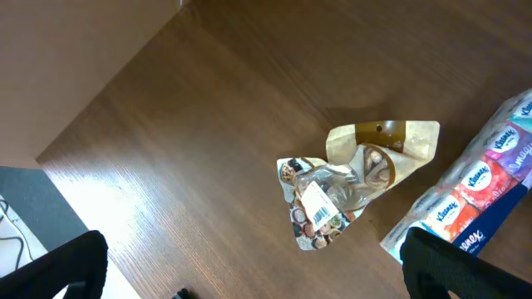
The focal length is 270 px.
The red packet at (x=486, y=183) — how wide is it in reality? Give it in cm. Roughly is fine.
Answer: around 5 cm
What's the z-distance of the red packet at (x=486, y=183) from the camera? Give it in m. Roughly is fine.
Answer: around 0.31 m
